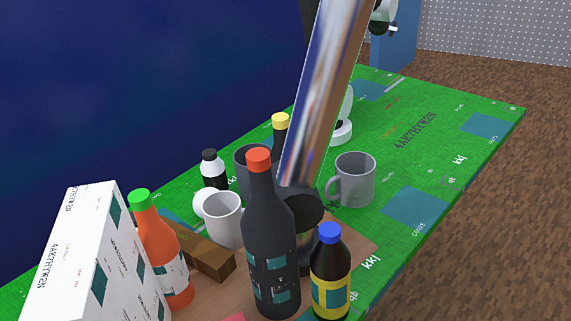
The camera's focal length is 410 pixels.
[request] Next: the mug at <225, 225> or the bottle at <270, 242>, which is closer to the camera? Use a full sentence.
[reply] Out of the mug at <225, 225> and the bottle at <270, 242>, closest to the camera is the bottle.
[request] Next: point <334, 228> or point <205, 292>, which is closer to the camera? Use a full sentence.
[reply] Out of point <334, 228> and point <205, 292>, closest to the camera is point <334, 228>.
[request] Next: point <246, 185> or point <296, 228>, which is closer to the camera? Use a full sentence.
[reply] Out of point <246, 185> and point <296, 228>, closest to the camera is point <296, 228>.
[request] Next: point <348, 200> or point <334, 141>, which is closer to the camera? Use a full sentence.
[reply] Out of point <348, 200> and point <334, 141>, closest to the camera is point <348, 200>.
